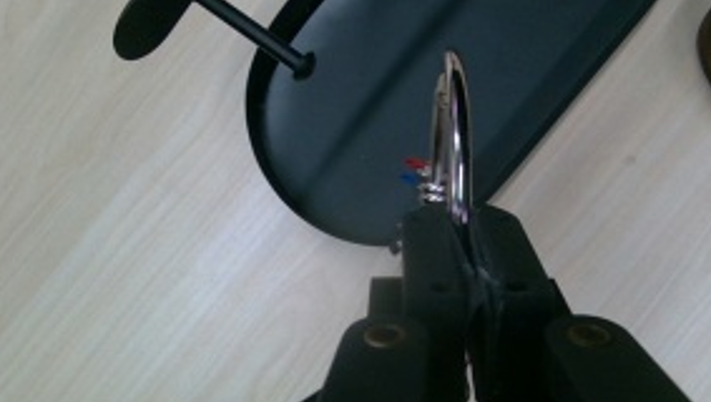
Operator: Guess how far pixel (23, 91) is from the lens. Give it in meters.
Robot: ~0.340 metres
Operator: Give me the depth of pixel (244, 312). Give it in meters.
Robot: ~0.332 metres
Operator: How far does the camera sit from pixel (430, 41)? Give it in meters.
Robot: ~0.320 metres
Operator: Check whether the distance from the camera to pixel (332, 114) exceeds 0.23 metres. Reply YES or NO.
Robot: YES
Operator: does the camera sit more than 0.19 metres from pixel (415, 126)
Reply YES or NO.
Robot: YES
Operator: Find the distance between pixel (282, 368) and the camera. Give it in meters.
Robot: ~0.330 metres
